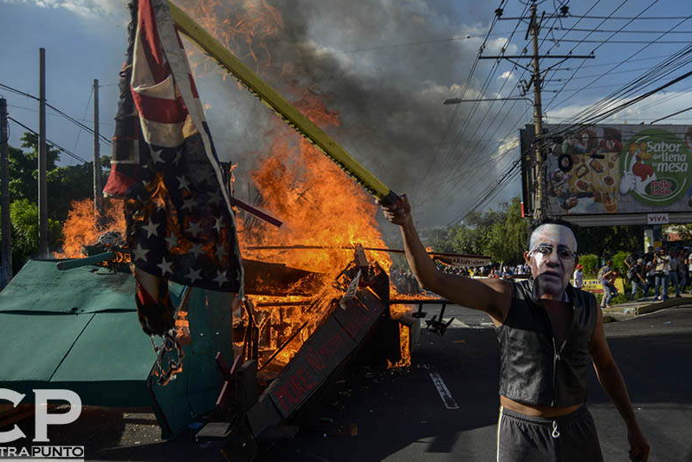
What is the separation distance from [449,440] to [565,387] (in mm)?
3345

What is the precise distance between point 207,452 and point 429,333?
9.23 metres

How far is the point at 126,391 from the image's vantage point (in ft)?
16.6

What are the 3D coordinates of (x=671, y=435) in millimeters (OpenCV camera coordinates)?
(3536, 2221, 5400)

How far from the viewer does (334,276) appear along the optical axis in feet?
26.5

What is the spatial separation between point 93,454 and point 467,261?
6.04 meters

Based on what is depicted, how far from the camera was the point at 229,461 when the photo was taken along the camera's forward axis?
187 inches

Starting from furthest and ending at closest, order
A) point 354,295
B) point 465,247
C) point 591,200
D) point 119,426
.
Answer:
point 465,247 → point 591,200 → point 354,295 → point 119,426

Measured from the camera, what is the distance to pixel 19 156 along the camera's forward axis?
32.6 meters

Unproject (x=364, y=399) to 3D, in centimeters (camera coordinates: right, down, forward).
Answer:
(26, 245, 719)

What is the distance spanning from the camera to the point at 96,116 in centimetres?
2127

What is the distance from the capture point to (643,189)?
89.6 ft

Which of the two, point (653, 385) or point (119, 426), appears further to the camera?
point (653, 385)

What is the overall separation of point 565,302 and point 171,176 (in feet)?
7.40

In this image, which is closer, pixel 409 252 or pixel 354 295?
pixel 409 252

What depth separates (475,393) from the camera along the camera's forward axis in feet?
23.8

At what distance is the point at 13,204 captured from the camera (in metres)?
21.9

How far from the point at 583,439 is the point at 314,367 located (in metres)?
3.79

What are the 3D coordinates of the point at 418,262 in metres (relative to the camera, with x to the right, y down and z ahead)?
(0.36, 0.15, 2.44)

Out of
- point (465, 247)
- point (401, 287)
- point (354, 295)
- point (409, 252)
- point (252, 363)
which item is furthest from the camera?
point (465, 247)

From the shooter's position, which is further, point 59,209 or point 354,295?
point 59,209

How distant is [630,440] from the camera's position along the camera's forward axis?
2.70 m

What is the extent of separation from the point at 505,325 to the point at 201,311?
444cm
